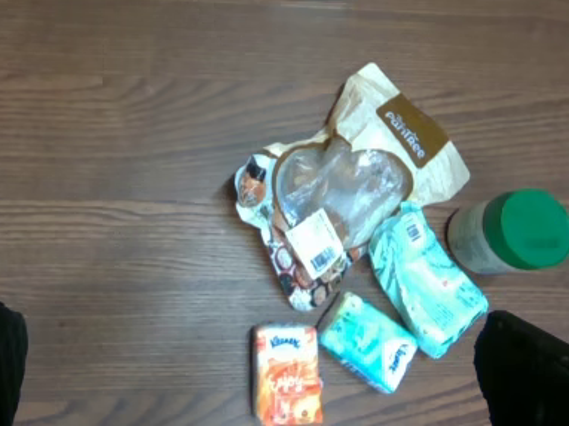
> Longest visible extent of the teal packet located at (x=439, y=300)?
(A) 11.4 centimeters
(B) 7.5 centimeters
A
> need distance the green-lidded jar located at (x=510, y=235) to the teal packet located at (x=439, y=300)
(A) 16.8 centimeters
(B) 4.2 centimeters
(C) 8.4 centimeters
C
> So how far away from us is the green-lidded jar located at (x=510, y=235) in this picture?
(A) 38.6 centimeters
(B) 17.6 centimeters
A
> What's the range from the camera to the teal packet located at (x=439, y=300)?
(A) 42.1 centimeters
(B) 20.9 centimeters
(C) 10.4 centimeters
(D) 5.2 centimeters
A
